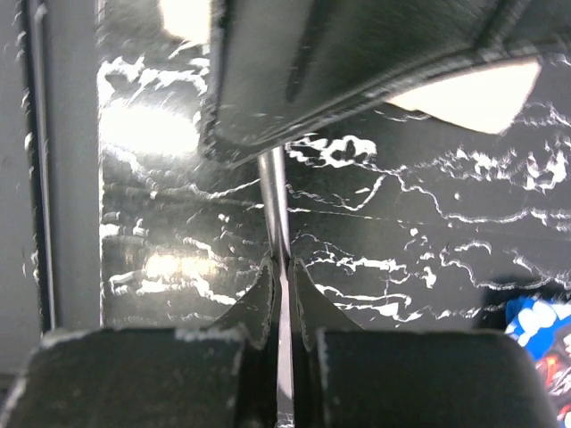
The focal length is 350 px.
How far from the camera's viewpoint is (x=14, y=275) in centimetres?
25.9

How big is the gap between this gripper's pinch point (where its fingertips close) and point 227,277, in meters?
0.156

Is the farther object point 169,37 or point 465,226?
point 465,226

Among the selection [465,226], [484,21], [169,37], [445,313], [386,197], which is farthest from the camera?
[445,313]

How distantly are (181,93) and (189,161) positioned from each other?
4.8 cm

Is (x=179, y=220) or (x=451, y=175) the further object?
(x=451, y=175)

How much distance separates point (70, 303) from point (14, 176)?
0.108 meters

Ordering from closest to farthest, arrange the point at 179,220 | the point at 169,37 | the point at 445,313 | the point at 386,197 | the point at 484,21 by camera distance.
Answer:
the point at 484,21 → the point at 169,37 → the point at 179,220 → the point at 386,197 → the point at 445,313

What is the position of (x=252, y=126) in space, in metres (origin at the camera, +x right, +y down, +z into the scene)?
(-0.011, -0.027, 0.104)

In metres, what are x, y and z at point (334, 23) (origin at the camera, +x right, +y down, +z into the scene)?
(0.011, -0.046, 0.081)

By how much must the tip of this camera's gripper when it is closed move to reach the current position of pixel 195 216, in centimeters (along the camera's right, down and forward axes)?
(-7.1, -2.1, 12.2)

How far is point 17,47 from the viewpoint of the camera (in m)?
0.214

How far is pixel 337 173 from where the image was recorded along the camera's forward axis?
280 mm

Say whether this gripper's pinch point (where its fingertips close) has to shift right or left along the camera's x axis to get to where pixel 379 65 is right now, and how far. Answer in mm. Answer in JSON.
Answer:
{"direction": "right", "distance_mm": 24}

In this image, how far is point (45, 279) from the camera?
269 millimetres

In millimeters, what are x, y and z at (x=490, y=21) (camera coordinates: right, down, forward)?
(41, -40, 71)

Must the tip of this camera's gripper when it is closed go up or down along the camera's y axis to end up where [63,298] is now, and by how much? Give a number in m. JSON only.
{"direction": "down", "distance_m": 0.046}

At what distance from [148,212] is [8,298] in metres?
0.126

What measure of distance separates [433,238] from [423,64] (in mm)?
262

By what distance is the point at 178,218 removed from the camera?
27.0 cm

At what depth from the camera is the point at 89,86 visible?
0.230 meters

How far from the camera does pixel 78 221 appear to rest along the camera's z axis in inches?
10.20

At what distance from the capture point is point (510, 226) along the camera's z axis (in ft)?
1.075

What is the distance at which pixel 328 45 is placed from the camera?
0.278ft

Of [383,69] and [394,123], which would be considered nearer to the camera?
[383,69]

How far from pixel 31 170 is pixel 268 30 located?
0.762 ft
